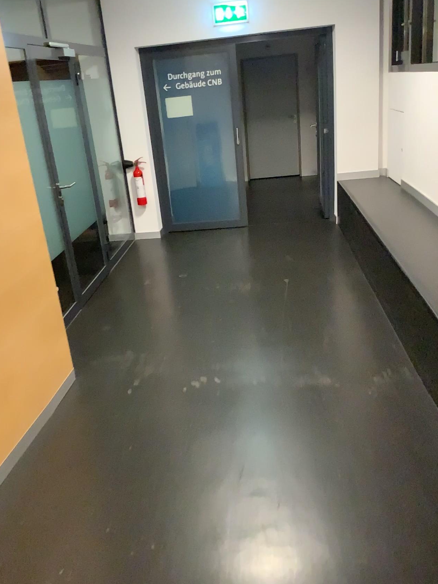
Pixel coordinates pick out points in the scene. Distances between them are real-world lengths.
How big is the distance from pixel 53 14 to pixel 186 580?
13.6ft

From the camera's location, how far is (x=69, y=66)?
14.8ft

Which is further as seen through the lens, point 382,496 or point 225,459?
point 225,459

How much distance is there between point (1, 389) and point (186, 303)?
2.11 metres

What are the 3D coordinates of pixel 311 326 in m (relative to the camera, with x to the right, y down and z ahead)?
(0.63, 0.24, 3.80)

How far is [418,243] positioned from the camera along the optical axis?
3.71m

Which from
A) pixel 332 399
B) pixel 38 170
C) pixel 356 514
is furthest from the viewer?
pixel 38 170

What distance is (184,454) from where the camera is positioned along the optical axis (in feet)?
8.40

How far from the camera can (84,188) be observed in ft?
15.9

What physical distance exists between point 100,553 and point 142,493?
35cm

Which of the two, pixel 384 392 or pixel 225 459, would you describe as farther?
pixel 384 392

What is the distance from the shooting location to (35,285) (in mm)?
2909

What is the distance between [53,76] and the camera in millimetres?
4221

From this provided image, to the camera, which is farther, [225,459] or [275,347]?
[275,347]

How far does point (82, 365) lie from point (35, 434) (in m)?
0.84

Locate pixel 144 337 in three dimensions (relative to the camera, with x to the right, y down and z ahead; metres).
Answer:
(-0.53, 0.32, 3.93)

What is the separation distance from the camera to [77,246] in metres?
4.59

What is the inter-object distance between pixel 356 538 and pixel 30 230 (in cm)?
212

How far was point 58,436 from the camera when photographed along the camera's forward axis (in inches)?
110

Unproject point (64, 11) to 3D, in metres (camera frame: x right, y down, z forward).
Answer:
(-1.28, -2.32, 4.54)

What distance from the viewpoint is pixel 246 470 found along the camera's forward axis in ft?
7.89

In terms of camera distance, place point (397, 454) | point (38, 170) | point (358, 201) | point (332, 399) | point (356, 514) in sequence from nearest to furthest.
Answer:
point (356, 514) → point (397, 454) → point (332, 399) → point (38, 170) → point (358, 201)

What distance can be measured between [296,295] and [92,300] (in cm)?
172
